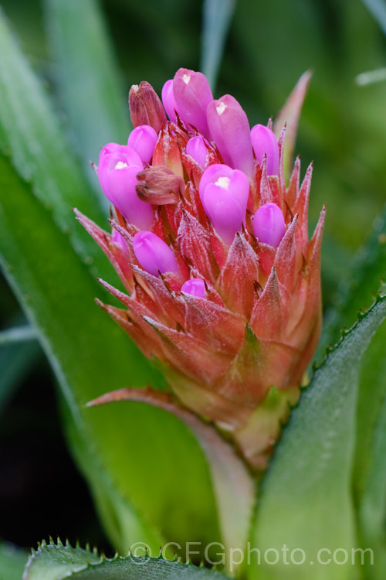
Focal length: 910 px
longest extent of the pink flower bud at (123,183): 2.2 cm.
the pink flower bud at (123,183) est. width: 1.1 cm.
